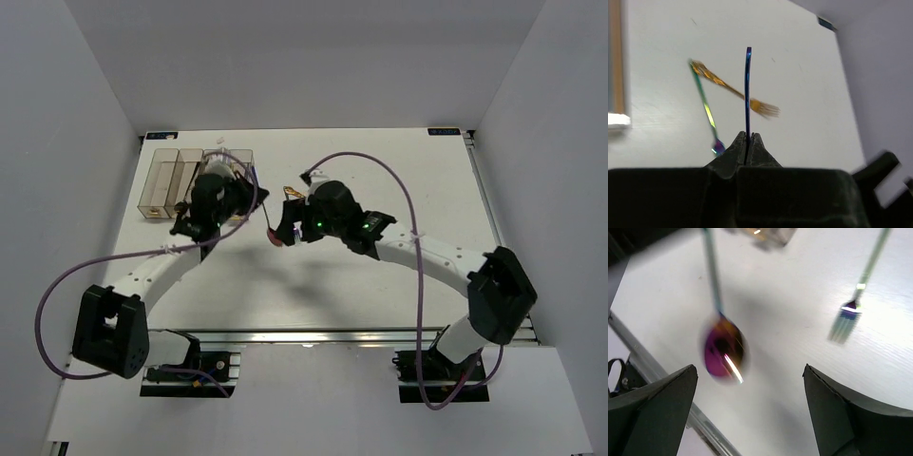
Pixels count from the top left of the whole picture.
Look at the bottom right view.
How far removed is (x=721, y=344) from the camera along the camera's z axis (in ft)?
0.554

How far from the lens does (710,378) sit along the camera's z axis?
0.369 m

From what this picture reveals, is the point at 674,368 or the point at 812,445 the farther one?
the point at 674,368

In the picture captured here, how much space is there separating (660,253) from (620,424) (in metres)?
0.487

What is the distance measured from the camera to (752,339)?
1.096 ft

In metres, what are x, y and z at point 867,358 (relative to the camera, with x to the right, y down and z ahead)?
(0.138, 0.022, 0.256)

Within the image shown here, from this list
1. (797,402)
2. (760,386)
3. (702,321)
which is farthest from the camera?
(702,321)

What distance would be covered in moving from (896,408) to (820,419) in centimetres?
4.3

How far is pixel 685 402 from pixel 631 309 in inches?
18.72

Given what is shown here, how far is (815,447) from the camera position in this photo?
0.909 feet

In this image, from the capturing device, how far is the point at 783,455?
0.297m

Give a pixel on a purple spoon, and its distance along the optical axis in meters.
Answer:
(723, 350), 0.168 meters

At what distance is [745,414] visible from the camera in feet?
1.085

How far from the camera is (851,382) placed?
0.863ft

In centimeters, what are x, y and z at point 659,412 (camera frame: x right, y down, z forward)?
(-4.8, 3.3, 9.2)

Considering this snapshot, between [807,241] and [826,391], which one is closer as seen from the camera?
[826,391]

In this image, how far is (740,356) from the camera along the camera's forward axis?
0.568 ft

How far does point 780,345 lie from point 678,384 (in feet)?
0.702
